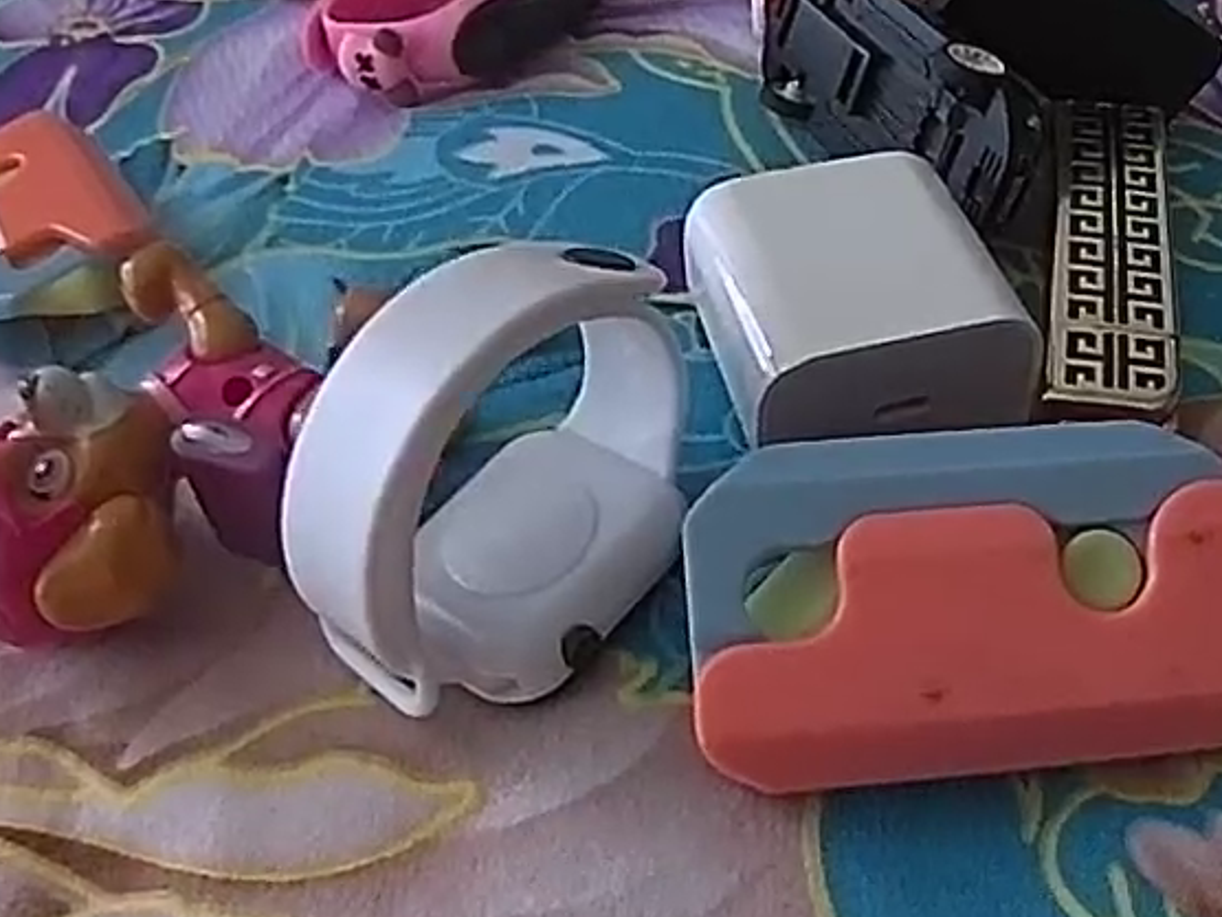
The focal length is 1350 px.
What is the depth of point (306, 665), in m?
0.18
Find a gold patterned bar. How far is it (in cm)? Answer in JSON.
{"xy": [1115, 286], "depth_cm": 19.9}
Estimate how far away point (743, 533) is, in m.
0.16
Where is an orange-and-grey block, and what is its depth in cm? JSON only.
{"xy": [983, 610], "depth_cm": 15.4}
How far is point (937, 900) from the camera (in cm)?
15.5
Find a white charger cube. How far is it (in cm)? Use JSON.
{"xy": [856, 302], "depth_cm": 18.3}
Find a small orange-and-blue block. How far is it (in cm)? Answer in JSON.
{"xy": [27, 221], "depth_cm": 22.6}
